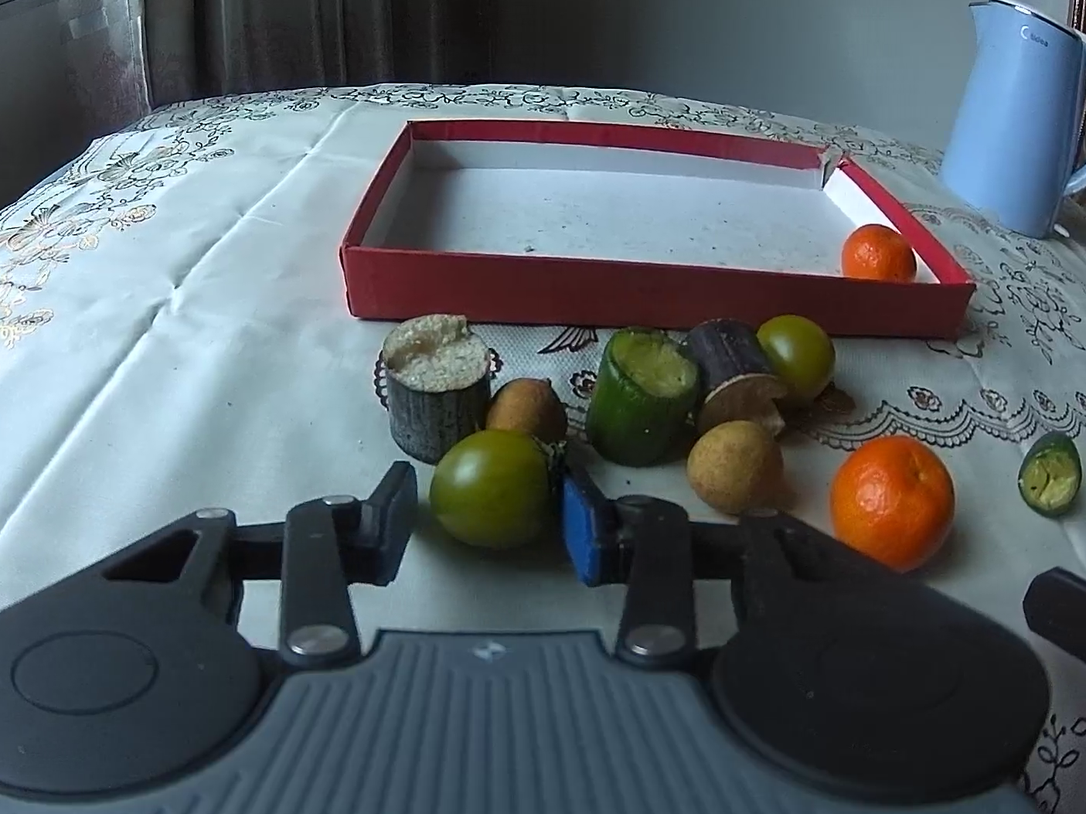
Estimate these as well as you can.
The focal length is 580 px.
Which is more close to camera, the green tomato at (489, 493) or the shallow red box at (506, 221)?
The green tomato.
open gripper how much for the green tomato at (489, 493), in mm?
Approximately 32 mm.
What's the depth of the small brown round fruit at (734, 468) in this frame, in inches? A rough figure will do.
Estimated at 6 in.
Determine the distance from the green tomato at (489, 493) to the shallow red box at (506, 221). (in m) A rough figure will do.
About 0.20 m apart.
